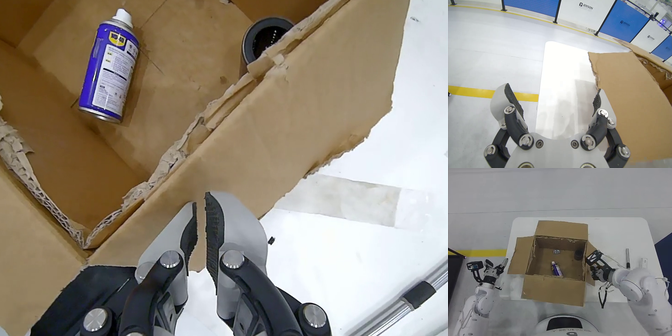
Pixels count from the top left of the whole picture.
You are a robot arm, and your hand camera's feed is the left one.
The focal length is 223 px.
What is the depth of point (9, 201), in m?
0.131
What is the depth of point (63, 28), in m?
0.265
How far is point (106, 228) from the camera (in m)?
0.138
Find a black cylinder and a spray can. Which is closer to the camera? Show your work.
Black cylinder: pixel (261, 39), depth ~ 18.8 cm
Spray can: pixel (109, 69), depth ~ 22.6 cm
Depths: 18.8 < 22.6
Answer: black cylinder
